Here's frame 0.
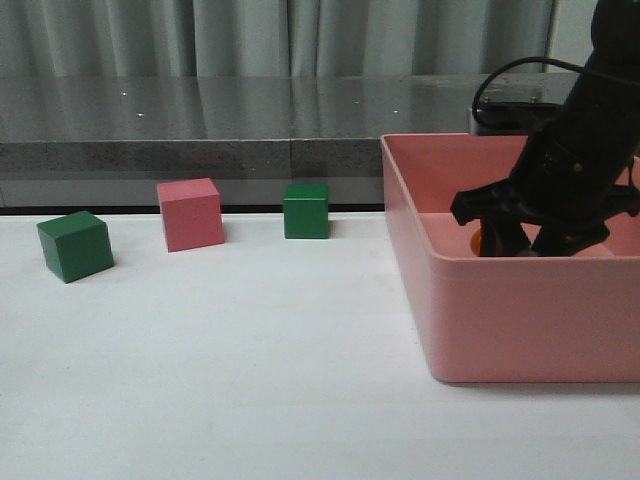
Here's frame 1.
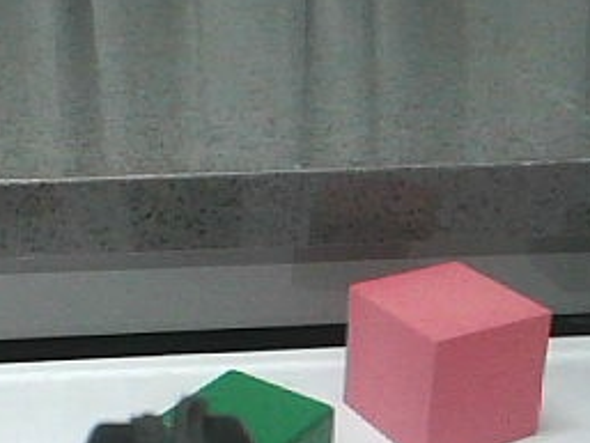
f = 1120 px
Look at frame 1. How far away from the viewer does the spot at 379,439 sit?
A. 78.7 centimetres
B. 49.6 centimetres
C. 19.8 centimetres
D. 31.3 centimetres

B

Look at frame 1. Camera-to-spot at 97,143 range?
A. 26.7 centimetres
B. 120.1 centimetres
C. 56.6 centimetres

C

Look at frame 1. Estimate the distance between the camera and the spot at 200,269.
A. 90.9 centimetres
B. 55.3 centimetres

B

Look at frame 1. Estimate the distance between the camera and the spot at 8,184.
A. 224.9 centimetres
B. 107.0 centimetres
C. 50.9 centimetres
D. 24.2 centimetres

C

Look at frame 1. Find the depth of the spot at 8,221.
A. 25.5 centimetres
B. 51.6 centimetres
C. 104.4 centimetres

B

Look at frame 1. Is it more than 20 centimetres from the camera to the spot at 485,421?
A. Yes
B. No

A

